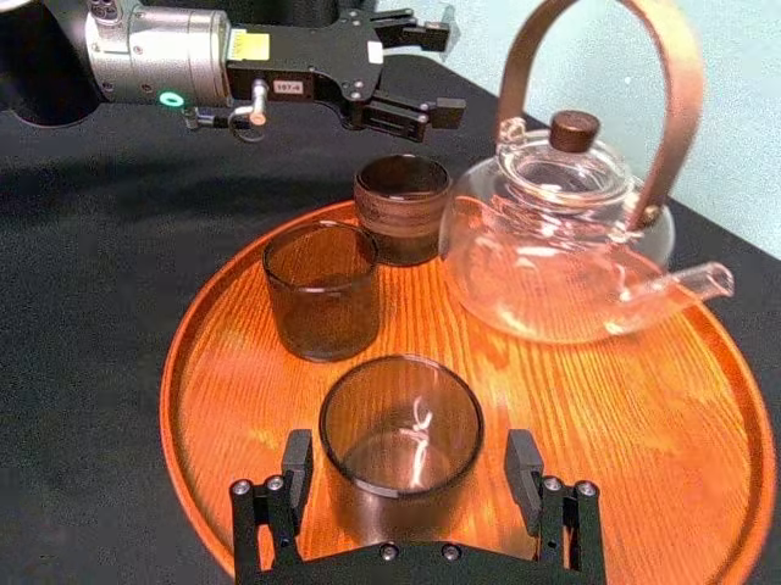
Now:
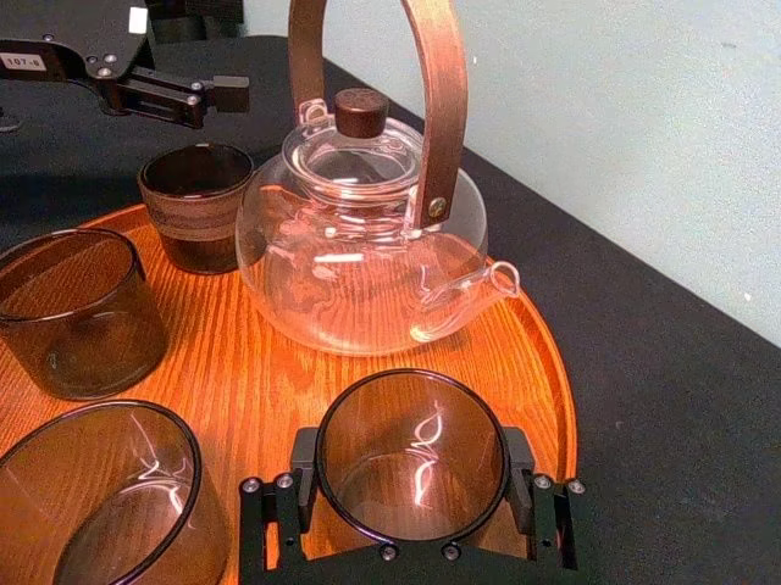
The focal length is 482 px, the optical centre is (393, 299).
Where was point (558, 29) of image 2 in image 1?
[730, 53]
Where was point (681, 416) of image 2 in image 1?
out of view
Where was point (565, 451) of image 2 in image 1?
[761, 442]
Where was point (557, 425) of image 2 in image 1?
[742, 419]
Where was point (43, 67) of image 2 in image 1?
[301, 91]
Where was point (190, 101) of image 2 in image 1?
[421, 119]
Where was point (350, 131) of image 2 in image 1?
[564, 146]
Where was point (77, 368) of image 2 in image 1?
[326, 334]
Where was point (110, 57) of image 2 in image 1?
[358, 83]
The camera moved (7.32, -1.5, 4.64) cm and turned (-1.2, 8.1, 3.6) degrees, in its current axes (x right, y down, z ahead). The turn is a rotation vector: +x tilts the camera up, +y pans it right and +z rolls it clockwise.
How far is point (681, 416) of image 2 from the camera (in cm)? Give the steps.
Same point in image 1: out of view, so can't triangulate
Depth by eye ≈ 24.8 cm
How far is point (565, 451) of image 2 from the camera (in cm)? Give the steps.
Same point in image 1: (761, 442)
Lens distortion: small
Corrected for the turn = (761, 442) rotated by (1.2, -8.1, -3.6) degrees = (668, 400)
Shift in x = 668 - 565 = 103 px
Pixels from centre = 668 - 393 = 275 px
Depth = (focal length * move right - pixels from centre * move ahead) / shift = (482 * 7.32 - 275 * 4.64) / 103 = (3528.24 - 1276) / 103 = 2252.24 / 103 = 21.9 cm
